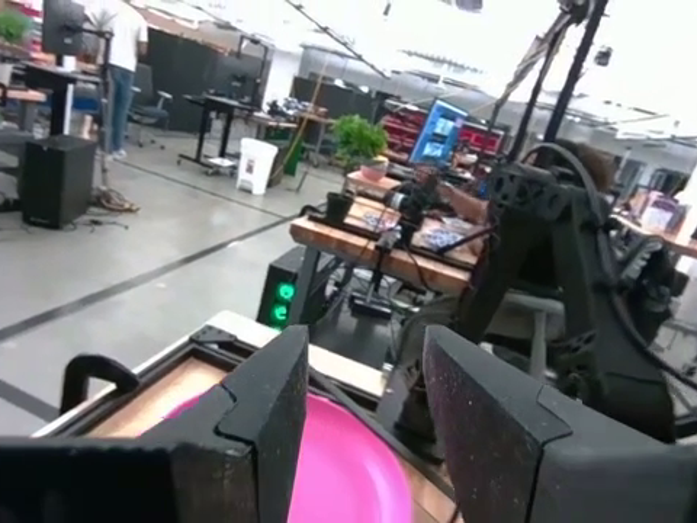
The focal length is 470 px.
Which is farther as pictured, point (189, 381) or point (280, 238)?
point (280, 238)

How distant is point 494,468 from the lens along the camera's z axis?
0.236 ft

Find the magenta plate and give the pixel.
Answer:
[344,465]

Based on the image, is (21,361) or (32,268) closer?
(21,361)

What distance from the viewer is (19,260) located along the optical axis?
2.644 metres

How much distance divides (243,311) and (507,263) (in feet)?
7.866

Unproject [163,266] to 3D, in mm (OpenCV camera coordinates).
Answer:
(-1245, 34, 3107)

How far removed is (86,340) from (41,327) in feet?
0.717

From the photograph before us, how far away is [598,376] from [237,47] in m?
5.708

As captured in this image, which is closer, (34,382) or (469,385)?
(469,385)

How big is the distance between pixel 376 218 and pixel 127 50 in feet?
12.115

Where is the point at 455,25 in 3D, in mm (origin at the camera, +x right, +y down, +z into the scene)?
(1114, -2471, 4965)

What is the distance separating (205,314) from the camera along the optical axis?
8.681ft

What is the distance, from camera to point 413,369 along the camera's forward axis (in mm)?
695

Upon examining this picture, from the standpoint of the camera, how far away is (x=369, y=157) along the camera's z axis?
1.864 m

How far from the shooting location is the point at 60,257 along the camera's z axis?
2.820 meters

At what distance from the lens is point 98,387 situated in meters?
0.619

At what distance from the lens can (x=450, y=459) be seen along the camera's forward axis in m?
0.088
